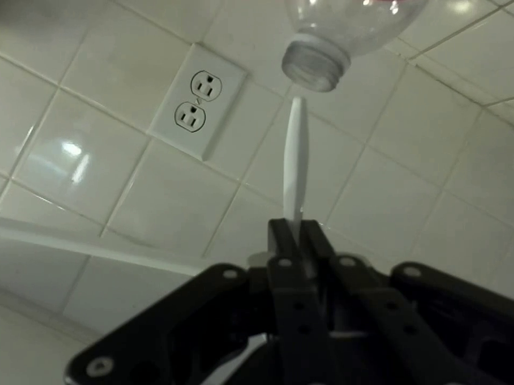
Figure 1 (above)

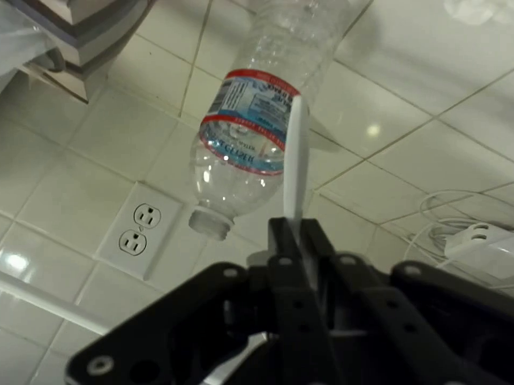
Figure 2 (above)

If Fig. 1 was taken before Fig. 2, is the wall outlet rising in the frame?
no
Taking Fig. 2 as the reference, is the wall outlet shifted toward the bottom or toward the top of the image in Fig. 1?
toward the top
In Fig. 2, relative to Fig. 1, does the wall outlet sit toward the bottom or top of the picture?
bottom
